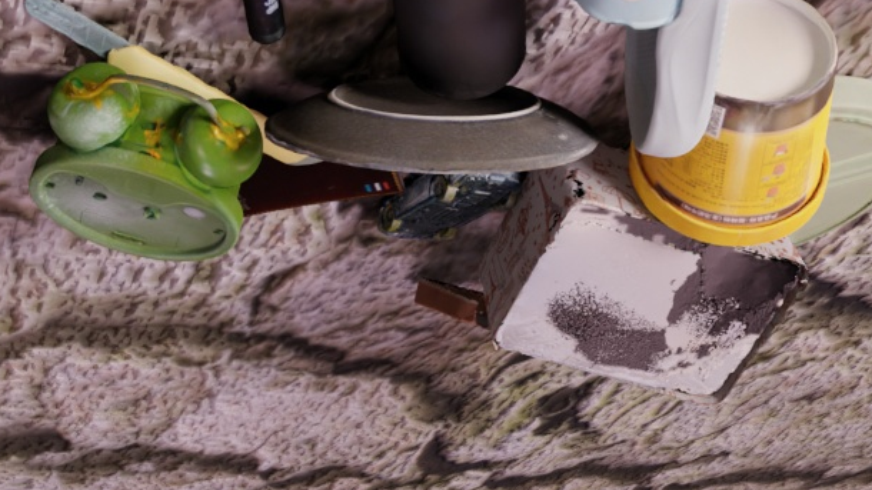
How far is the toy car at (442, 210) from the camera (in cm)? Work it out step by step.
Endpoints: (381, 206), (506, 203)
True size ≈ 8.2 cm
Apparent size = sqrt((506 - 381)^2 + (206 - 203)^2) = 125 px
Focal length ≈ 1310 px
Distance = focal length * true size / apparent size = 1310 * 8.2 / 125 = 85.9 cm
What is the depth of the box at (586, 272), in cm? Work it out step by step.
Endpoints: (416, 299), (803, 265)
True size ≈ 26.6 cm
Apparent size = sqrt((803 - 416)^2 + (299 - 265)^2) = 388 px
Distance = focal length * true size / apparent size = 1310 * 26.6 / 388 = 89.8 cm
